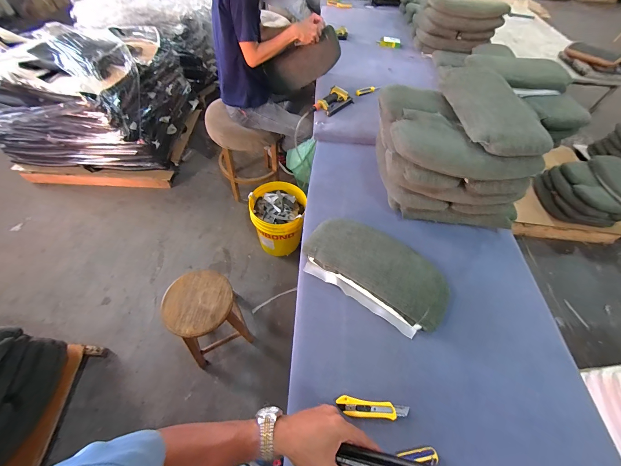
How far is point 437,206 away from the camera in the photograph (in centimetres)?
90.8

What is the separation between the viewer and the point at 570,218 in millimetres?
1899

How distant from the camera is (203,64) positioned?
2.361 m

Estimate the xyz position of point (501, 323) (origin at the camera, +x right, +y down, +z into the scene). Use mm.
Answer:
(545, 259, 744)

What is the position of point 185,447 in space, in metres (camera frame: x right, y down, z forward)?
(-0.158, 0.273, 0.332)

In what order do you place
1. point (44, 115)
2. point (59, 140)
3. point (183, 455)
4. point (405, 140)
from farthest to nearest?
point (59, 140), point (44, 115), point (405, 140), point (183, 455)

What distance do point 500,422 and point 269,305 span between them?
44.35 inches

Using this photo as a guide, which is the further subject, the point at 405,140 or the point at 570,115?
the point at 570,115

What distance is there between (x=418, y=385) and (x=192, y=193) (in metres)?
1.913

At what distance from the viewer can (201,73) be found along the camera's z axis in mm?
2367

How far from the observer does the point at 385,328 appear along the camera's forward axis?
0.729 meters

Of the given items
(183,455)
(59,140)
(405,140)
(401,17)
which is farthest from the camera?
(401,17)

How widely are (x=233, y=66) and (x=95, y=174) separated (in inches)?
62.25

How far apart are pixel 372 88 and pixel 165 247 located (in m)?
1.599

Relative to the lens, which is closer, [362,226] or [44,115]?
[362,226]

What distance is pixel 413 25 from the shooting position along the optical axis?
71.59 inches

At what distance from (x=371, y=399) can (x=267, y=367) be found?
36.31 inches

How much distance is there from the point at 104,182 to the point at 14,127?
1.953ft

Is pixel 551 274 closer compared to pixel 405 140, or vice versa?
pixel 405 140

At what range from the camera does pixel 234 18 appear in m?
1.066

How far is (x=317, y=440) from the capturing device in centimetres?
35.7

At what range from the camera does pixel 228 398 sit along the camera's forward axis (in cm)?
131.7

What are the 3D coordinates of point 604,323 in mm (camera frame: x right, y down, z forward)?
(1779, 549, 1577)
